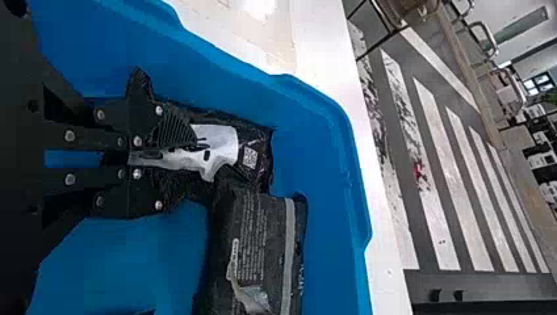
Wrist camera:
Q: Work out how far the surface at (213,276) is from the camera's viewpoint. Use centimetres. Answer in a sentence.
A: The distance between the camera and the surface at (213,276) comes out to 18.0 cm.
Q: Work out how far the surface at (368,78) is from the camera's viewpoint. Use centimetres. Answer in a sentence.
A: The distance between the camera and the surface at (368,78) comes out to 214.2 cm.
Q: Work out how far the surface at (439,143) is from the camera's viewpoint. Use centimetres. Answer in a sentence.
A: The distance between the camera and the surface at (439,143) comes out to 257.7 cm.
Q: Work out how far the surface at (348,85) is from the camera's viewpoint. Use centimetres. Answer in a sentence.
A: The distance between the camera and the surface at (348,85) comes out to 40.5 cm.
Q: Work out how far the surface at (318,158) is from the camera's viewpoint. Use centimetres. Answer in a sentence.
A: The distance between the camera and the surface at (318,158) comes out to 25.2 cm.
